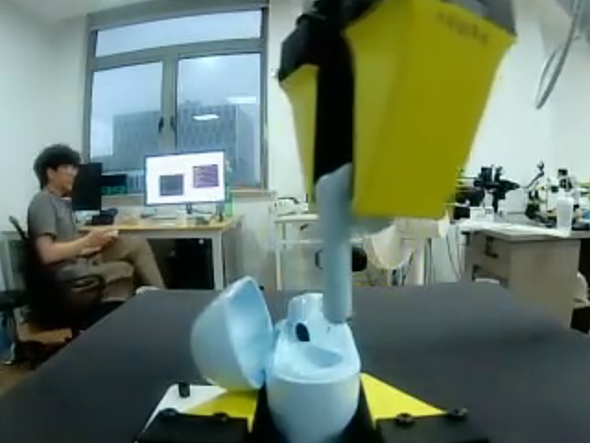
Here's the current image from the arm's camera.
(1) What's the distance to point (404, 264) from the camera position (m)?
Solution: It's about 1.299 meters away.
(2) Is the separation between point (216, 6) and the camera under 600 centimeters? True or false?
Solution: True
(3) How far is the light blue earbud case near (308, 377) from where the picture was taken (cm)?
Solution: Estimated at 9.6 centimeters.
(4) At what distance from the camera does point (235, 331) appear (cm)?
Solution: Looks like 10.3 centimeters.
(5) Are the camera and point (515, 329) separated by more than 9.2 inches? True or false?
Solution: True
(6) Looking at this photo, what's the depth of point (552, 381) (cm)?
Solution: It's about 29.7 centimeters away.
